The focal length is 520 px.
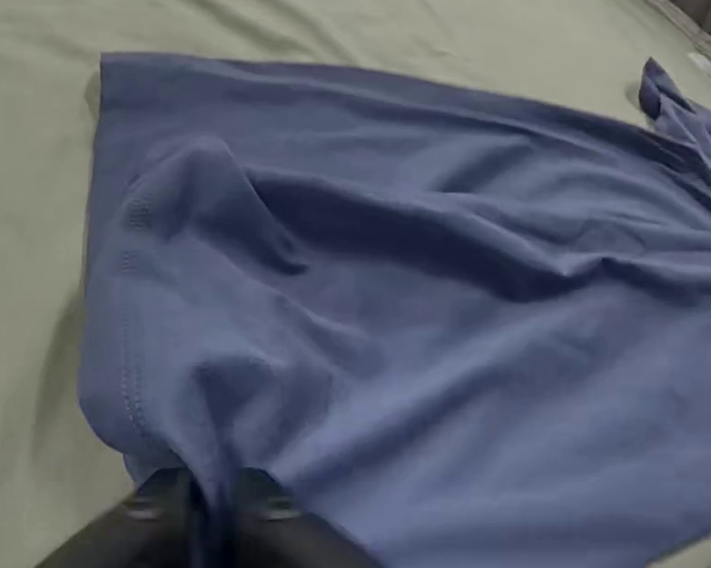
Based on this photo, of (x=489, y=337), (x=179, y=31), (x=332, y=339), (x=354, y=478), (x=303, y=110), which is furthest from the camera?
(x=179, y=31)

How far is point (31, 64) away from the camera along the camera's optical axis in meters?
0.237

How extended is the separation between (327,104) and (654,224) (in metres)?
0.204

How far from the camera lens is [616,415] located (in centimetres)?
19.6

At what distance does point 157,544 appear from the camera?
0.072 metres

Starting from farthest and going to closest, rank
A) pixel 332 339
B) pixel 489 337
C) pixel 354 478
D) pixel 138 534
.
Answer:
pixel 489 337 → pixel 332 339 → pixel 354 478 → pixel 138 534

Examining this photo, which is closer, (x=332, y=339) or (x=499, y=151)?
(x=332, y=339)

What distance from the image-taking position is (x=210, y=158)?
17.6 cm

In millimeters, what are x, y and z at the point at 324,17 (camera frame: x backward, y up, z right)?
(-360, 202, -15)

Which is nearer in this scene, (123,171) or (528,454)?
(528,454)

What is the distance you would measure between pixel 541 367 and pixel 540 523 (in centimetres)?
6.1

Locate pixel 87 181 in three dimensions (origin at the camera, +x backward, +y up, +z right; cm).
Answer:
(-19.9, 4.5, -11.5)

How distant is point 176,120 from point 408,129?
0.122 meters

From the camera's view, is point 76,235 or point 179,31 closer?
point 76,235

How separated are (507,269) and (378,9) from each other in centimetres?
29.2

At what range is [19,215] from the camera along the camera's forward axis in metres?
0.177

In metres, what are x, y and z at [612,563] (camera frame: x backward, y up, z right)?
(-0.163, -0.101, 0.101)

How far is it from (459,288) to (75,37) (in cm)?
27.0

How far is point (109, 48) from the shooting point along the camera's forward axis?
0.264 m

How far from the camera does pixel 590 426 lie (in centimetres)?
19.0

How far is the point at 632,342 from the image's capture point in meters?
0.223

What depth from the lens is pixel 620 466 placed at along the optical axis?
18.1 centimetres

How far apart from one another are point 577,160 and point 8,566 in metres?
0.353
